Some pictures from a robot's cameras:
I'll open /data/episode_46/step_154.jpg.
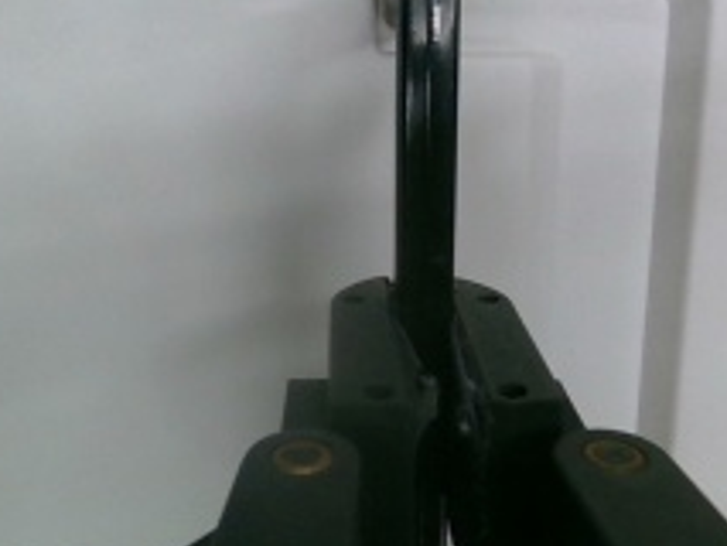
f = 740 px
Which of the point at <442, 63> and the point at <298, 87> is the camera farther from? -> The point at <298, 87>.
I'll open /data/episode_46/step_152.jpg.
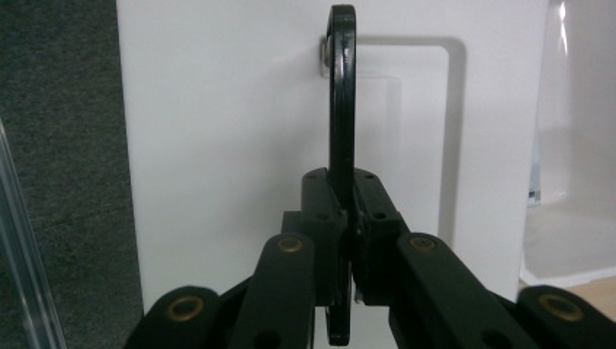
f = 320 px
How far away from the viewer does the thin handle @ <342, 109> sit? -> Around 3.5 inches.
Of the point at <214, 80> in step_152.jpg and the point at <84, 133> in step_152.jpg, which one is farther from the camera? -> The point at <84, 133> in step_152.jpg.
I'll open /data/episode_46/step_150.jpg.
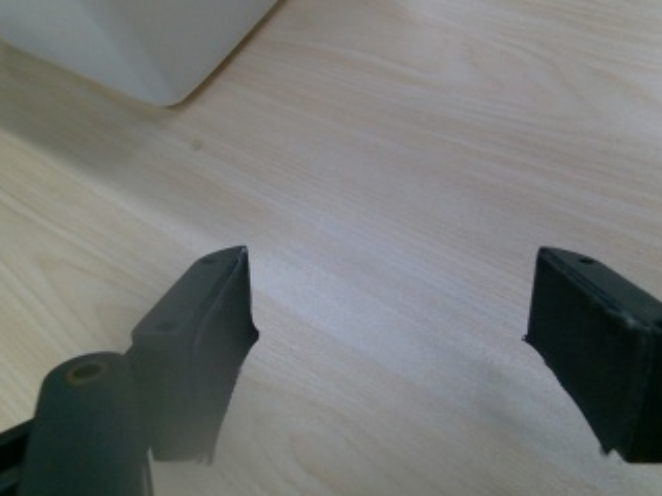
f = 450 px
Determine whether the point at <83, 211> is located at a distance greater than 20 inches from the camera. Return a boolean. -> False
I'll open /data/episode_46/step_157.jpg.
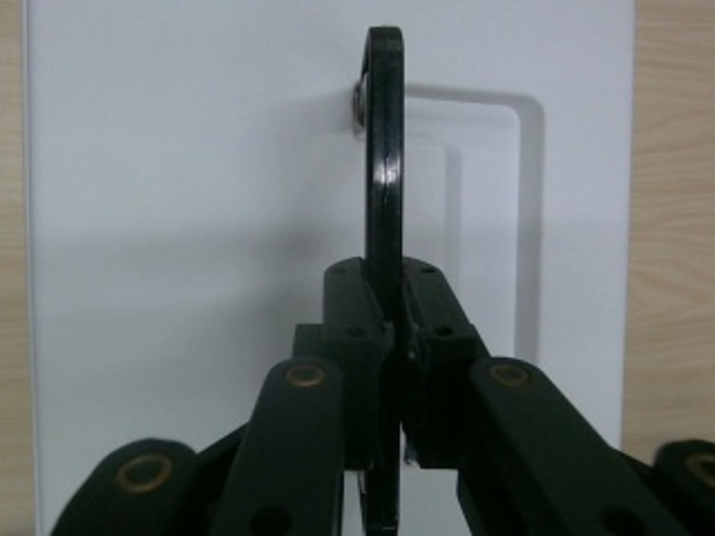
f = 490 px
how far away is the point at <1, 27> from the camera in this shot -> Around 9.3 inches.
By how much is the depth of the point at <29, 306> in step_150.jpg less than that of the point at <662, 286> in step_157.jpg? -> 6.7 inches.
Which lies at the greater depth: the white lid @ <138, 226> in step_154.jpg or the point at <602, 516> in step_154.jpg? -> The white lid @ <138, 226> in step_154.jpg.
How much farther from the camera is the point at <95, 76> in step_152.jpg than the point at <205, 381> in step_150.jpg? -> 30.6 inches.
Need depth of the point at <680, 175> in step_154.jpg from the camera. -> Around 7.7 inches.
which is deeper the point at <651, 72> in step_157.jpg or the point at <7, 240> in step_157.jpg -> The point at <651, 72> in step_157.jpg.
